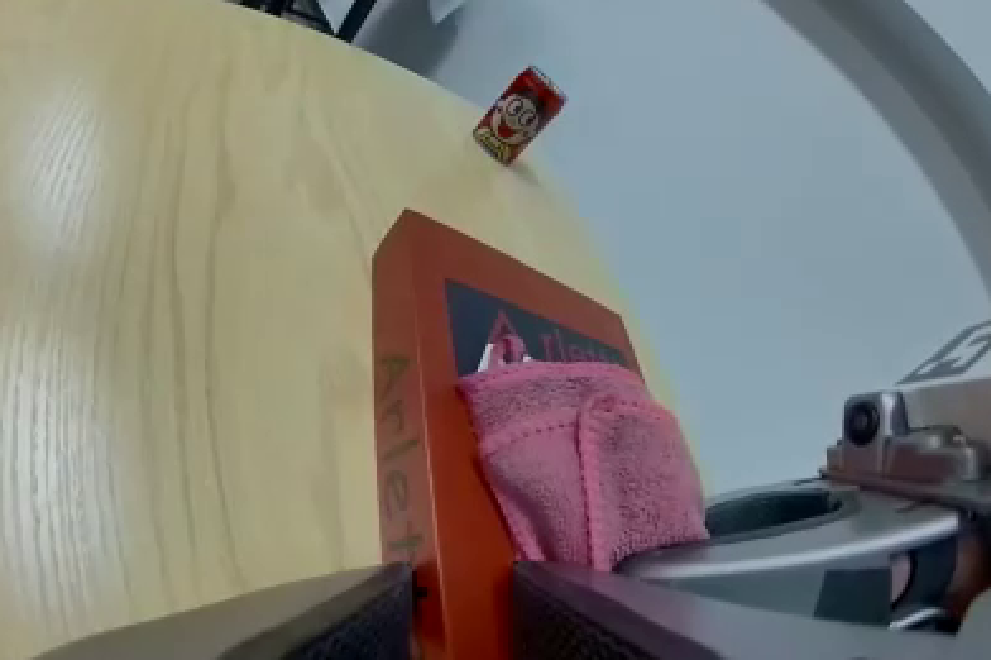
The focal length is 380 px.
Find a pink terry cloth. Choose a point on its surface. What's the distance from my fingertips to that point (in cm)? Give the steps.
Where the fingertips would meet: at (482, 551), depth ≈ 11.0 cm
Pink terry cloth: at (590, 466), depth ≈ 10.4 cm
Ahead = object depth − fingertip depth = 10.4 − 11.0 = -0.6 cm
Right of the fingertips ≈ 3.0 cm
Down from the fingertips ≈ -2.8 cm
Straight-line distance = √(ahead² + right² + down²) = √((-0.6)² + 3.0² + (-2.8)²) = 4.1 cm
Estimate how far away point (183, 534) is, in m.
0.088
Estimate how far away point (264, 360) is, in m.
0.126
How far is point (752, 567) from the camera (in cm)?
7.7
